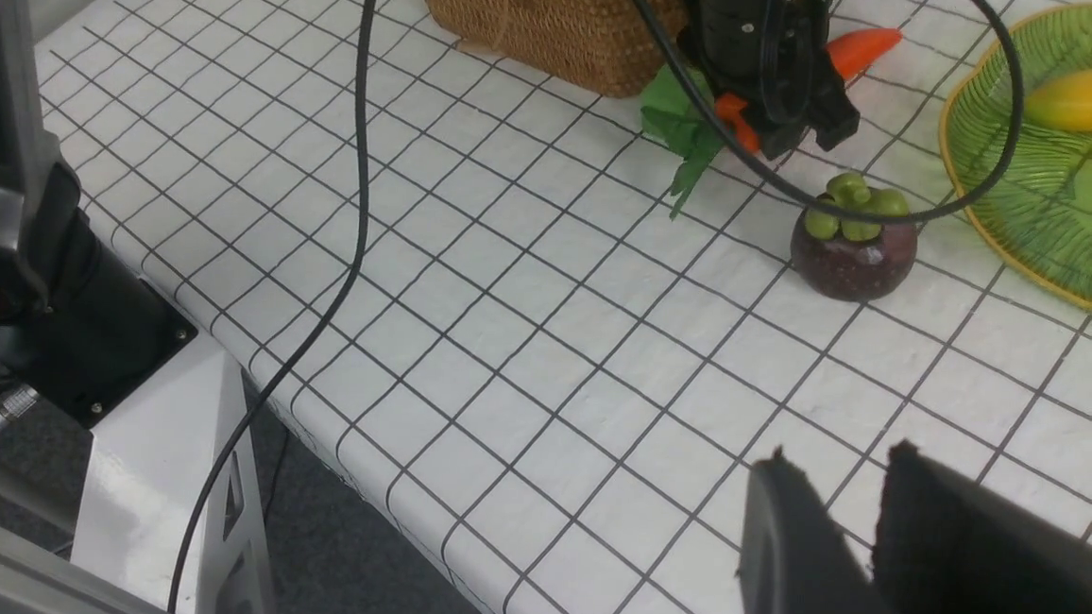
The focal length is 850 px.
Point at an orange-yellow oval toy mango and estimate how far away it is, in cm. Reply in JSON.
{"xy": [1060, 100], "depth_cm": 50.1}
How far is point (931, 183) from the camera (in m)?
0.521
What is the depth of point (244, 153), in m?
0.688
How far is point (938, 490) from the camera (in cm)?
9.9
